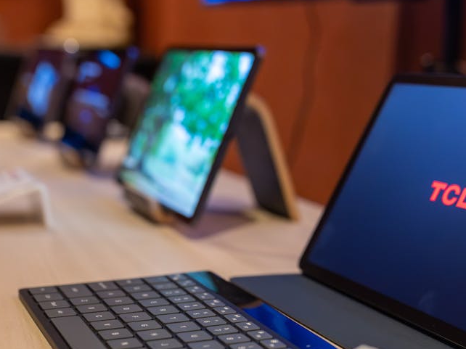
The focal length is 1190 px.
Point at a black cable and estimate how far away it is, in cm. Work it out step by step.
Location: (305, 82)
Endpoints: (295, 166), (315, 4)
Size in pixels = √((315 - 295)² + (166 - 4)²) = 163 px
Real size ≈ 23.6 cm
Depth = focal length × real size / size in pixels = 1190 × 23.6 / 163 = 172.3 cm
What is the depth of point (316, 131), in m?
1.67
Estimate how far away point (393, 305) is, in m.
0.79
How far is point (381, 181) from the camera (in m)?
0.85
